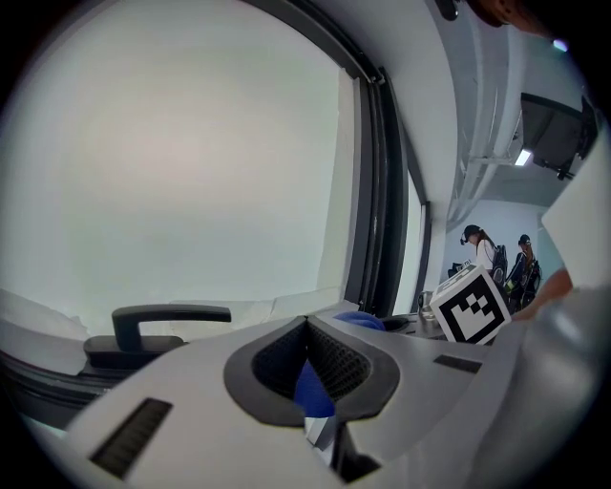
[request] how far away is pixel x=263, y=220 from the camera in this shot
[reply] Estimated at 201 mm.
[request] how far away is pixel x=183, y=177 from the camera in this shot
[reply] Estimated at 128 mm.
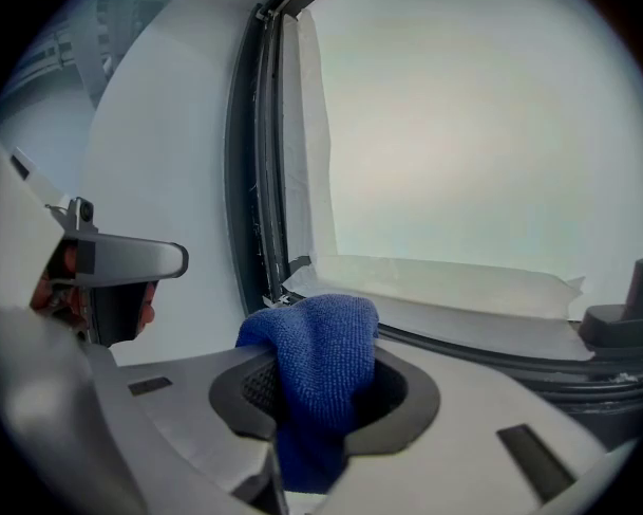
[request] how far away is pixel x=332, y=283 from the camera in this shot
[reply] Estimated at 245 mm.
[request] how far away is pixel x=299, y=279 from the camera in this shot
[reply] Estimated at 249 mm.
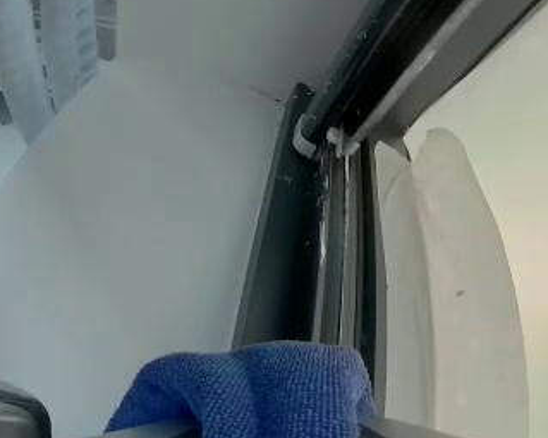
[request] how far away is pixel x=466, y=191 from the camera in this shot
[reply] Estimated at 159 mm.
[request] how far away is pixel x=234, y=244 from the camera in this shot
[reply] Estimated at 226 mm.
